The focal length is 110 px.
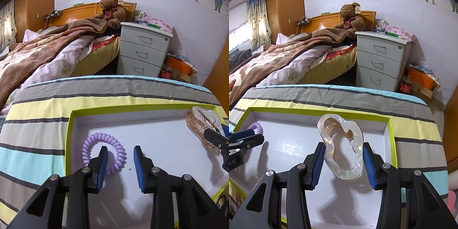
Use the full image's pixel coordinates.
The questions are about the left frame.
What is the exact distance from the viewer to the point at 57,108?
0.165 metres

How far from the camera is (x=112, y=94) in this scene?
0.190 m

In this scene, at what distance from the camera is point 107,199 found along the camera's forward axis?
9.2cm

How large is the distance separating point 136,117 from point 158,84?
0.401ft

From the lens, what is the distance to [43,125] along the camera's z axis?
0.144 meters

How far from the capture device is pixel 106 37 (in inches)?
28.68

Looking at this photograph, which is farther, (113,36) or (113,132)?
(113,36)

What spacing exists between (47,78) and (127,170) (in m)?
0.409

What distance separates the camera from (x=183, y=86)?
0.234 metres

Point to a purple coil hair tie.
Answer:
[120, 154]

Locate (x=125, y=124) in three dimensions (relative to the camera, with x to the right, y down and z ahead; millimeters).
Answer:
(15, 13, 152)

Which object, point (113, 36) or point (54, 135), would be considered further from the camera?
point (113, 36)

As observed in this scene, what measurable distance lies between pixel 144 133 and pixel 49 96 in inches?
7.23

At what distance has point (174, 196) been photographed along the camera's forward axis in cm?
9.0

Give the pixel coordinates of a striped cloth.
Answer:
(33, 123)

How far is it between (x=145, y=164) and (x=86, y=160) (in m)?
0.066

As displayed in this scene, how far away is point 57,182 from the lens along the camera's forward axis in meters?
0.060

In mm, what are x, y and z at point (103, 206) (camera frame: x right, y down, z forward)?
(-14, 100, 86)

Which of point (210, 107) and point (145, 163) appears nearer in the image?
point (145, 163)
